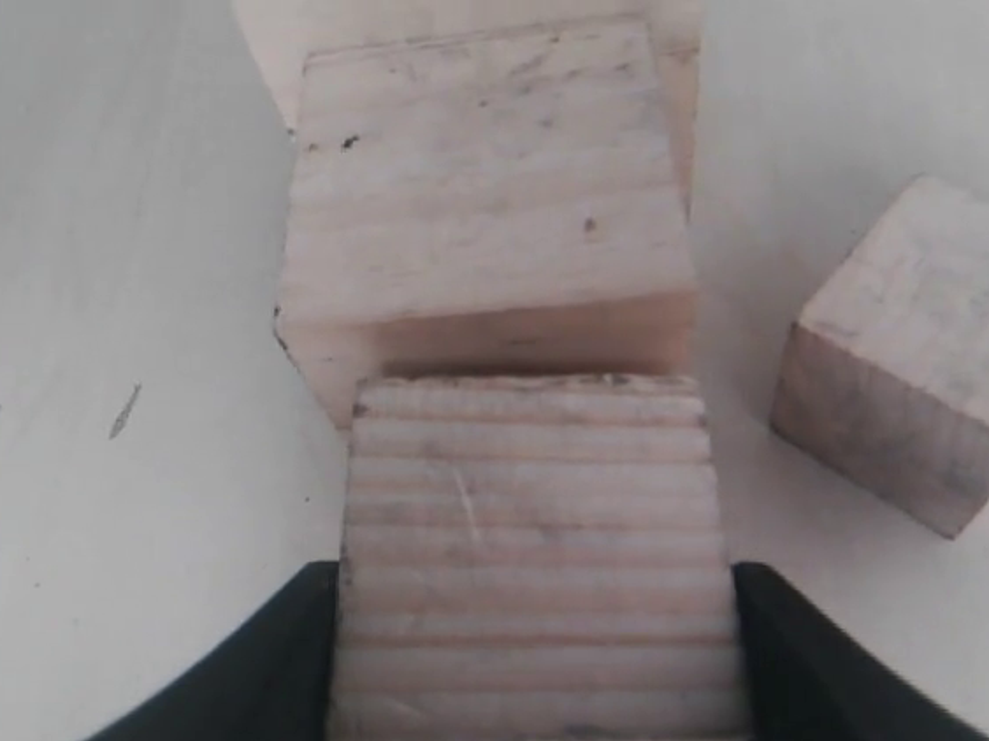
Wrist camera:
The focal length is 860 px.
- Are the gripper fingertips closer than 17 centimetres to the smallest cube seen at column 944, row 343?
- yes
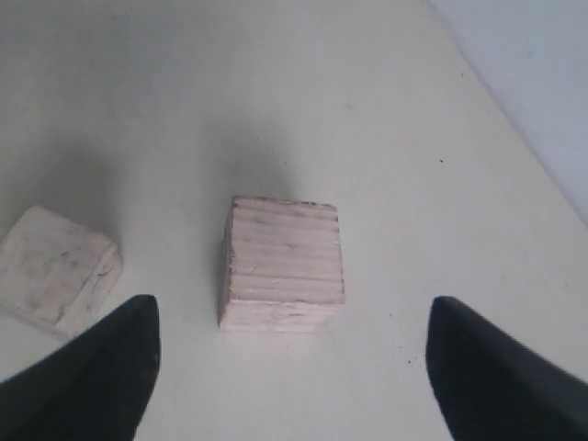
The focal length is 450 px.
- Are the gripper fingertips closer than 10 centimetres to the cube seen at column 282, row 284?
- yes
